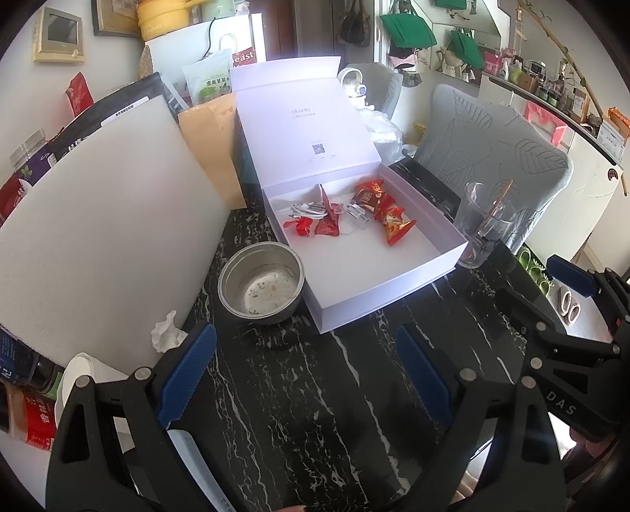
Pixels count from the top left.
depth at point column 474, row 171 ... 47.9 centimeters
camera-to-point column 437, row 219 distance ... 31.9 centimeters
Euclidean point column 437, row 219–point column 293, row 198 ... 23.2 centimeters
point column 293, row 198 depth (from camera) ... 39.5 centimeters
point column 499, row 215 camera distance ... 27.1 centimeters
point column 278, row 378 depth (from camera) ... 23.6 centimeters
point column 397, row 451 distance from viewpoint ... 17.1 centimeters
